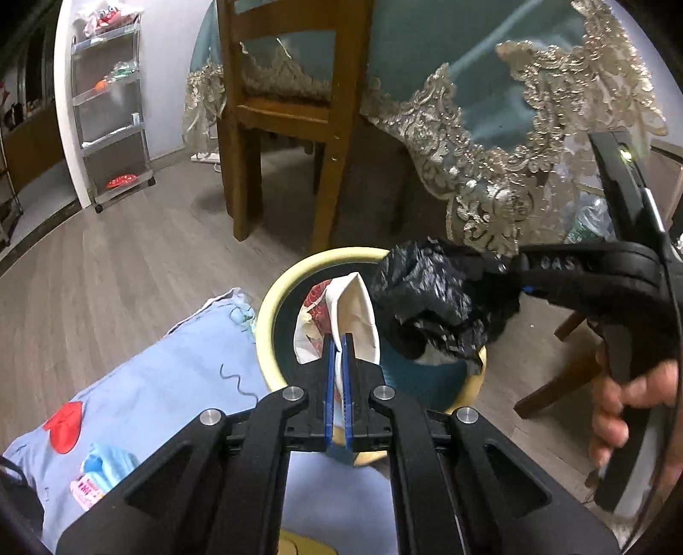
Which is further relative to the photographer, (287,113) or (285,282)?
(287,113)

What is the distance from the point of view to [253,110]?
0.45 metres

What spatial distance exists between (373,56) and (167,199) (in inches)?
38.56

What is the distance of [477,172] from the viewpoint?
0.912ft

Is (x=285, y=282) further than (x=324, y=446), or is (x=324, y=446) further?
(x=285, y=282)

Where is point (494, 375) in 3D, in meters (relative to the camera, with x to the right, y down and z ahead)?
(0.378, 0.231, 0.525)

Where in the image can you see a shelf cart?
[111,106]

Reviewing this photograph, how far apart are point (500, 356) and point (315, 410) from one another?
0.66m

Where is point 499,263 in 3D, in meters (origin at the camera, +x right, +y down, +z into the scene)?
(0.115, -0.012, 0.163)

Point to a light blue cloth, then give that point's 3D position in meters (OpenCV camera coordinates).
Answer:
[149, 384], at (-0.206, 0.114, 0.216)

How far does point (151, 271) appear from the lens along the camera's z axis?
2.047ft

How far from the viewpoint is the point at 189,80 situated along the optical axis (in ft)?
1.53

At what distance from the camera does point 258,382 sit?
0.781 feet

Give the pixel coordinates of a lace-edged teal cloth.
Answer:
[490,127]

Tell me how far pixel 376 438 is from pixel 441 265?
6.41 inches

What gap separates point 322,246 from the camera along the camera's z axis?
53.7cm

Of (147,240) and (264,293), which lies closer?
(264,293)

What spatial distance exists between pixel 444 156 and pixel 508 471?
0.35 meters

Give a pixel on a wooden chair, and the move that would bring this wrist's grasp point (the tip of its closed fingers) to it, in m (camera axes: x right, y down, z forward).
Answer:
[290,111], offset (-0.090, -0.350, 0.285)

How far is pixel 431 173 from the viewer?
0.36m

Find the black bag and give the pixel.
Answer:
(427, 294)

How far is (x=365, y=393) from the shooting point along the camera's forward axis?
0.268ft
